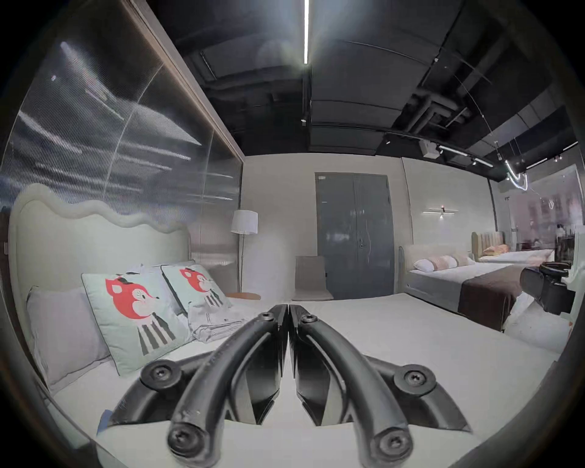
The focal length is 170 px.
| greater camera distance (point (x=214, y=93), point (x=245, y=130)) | point (x=245, y=130) |
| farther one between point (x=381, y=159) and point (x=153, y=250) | point (x=381, y=159) |
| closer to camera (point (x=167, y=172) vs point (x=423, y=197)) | point (x=167, y=172) |
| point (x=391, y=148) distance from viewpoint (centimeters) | 303 |
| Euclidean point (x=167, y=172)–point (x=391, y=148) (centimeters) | 390 |
